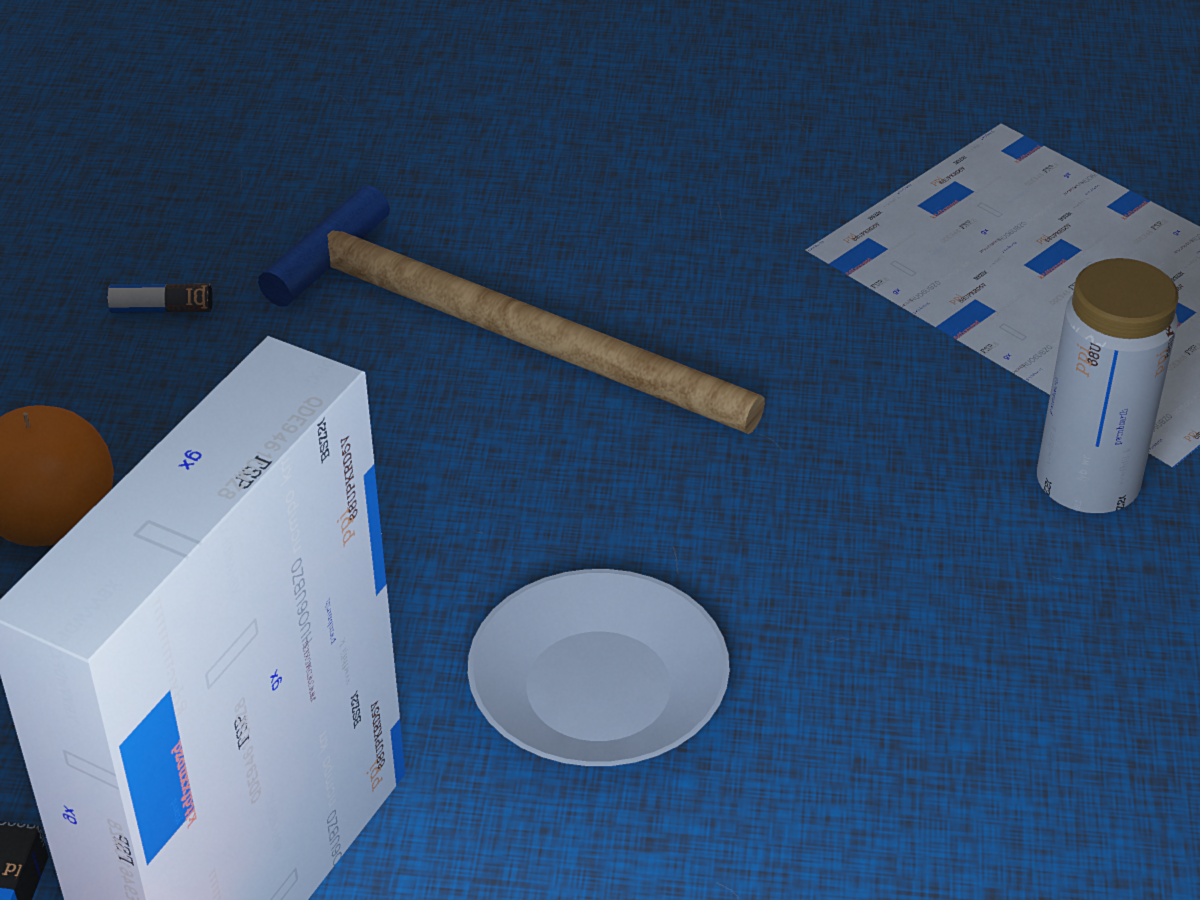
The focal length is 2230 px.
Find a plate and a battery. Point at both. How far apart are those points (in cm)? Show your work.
Plate: at (598, 667), depth ≈ 122.2 cm
Battery: at (160, 298), depth ≈ 143.9 cm
Gap across the image ≈ 35.6 cm
Depth gap = 143.9 − 122.2 = 21.7 cm
Distance = √(gap across the image² + depth gap²) = √(35.6² + 21.7²) = 41.7 cm
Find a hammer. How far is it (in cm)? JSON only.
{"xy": [495, 312], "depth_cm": 141.7}
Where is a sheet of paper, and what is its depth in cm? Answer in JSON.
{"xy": [1022, 260], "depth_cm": 148.8}
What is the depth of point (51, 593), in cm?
88.3
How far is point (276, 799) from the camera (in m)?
1.044
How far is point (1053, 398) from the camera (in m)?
1.280
